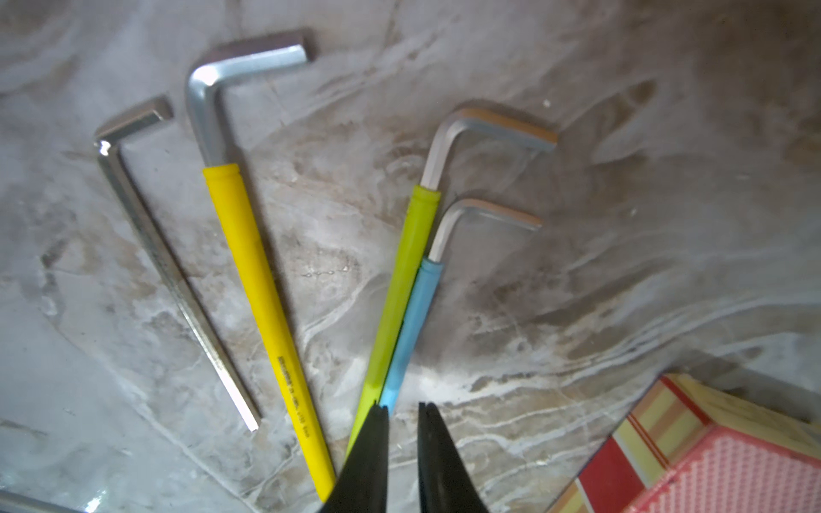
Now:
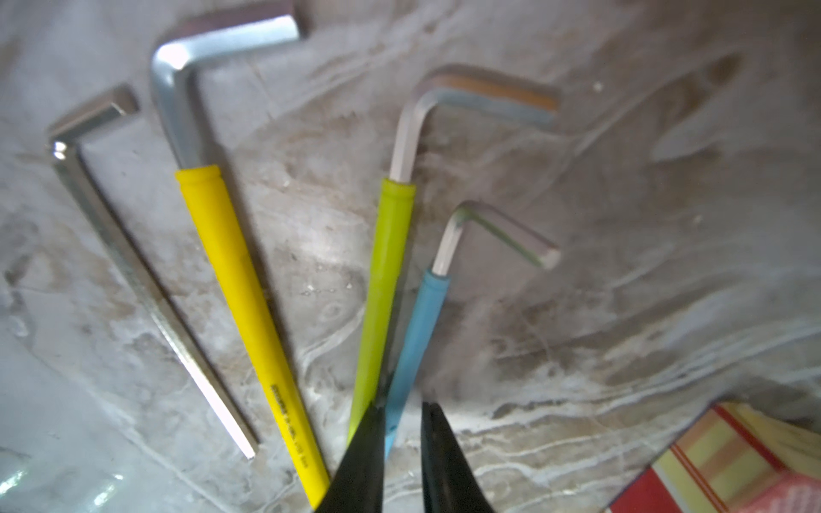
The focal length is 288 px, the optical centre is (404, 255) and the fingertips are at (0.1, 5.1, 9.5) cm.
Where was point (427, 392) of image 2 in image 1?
[414, 366]
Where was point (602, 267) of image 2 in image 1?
[558, 252]
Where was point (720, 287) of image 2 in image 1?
[657, 270]
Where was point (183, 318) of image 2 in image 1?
[199, 298]
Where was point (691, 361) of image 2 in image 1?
[638, 336]
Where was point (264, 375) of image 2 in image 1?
[273, 350]
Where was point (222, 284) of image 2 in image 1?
[239, 268]
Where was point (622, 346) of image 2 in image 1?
[580, 323]
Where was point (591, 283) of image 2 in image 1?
[550, 266]
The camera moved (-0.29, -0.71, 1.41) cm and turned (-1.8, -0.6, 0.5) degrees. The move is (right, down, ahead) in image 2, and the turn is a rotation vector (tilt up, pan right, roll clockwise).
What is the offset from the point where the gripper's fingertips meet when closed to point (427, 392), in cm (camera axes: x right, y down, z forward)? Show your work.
Match in image 1: (414, 366)
Lens distortion: small
Without the rotation = (414, 366) rotated by (1.8, 0.6, -0.5) degrees = (418, 356)
Disparity in y = 356 - 392 = -36 px
Pixels from centre = 356 - 255 = 101 px
Depth = (focal length * move down - pixels from centre * move ahead) / disparity = (288 * (-0.71) - 101 * 1.41) / (-36) = (-204.48 - 142.41) / (-36) = -346.89 / (-36) = 9.6 cm
Right of the camera ≈ 0.8 cm
Down from the camera ≈ 4.3 cm
From the fingertips = (right, down, depth) - fingertips = (0.8, 4.3, 9.6) - (0.1, 5.1, 9.5) = (0.7, -0.8, 0.1) cm
Between the fingers? yes
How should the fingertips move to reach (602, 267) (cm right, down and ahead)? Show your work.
Match in image 1: (558, 252)
Lens distortion: small
Without the rotation = (558, 252) rotated by (1.8, 0.6, -0.5) degrees = (562, 242)
Disparity in x = 562 - 602 = -40 px
Pixels from centre = 562 - 404 = 158 px
Depth = (focal length * move right - pixels from centre * move ahead) / disparity = (288 * (-0.29) - 158 * 1.41) / (-40) = (-83.52 - 222.78) / (-40) = -306.3 / (-40) = 7.7 cm
Right of the camera = (x - centre x) * depth / focal length = (602 - 404) * 7.7 / 288 = 5.3 cm
Down from the camera = (y - centre y) * depth / focal length = (267 - 255) * 7.7 / 288 = 0.3 cm
From the fingertips = (right, down, depth) - fingertips = (5.3, 0.3, 7.7) - (0.1, 5.1, 9.5) = (5.2, -4.8, -1.8) cm
Between the fingers? no
